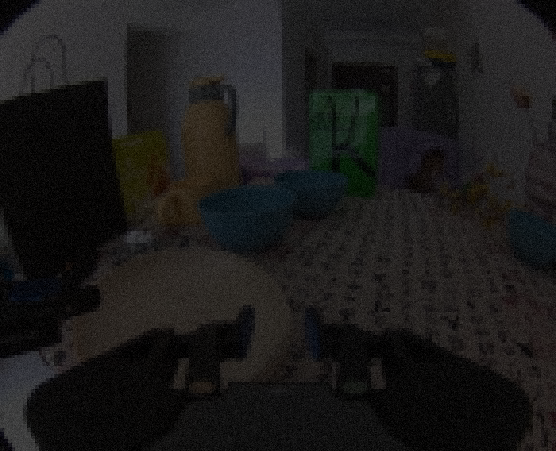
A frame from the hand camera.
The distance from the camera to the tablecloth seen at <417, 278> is 0.3 m.
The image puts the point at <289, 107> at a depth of 2.7 m.
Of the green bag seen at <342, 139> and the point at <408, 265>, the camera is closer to the point at <408, 265>.
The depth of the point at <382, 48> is 3.3 m.
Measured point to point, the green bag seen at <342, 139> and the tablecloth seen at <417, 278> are 0.4 m apart.
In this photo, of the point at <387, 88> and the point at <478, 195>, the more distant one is the point at <387, 88>.
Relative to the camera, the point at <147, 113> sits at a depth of 3.3 m.
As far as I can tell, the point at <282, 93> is 2.5 m from the camera.
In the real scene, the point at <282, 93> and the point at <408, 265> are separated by 2.8 m, point to point.
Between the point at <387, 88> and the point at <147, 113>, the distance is 4.1 m.
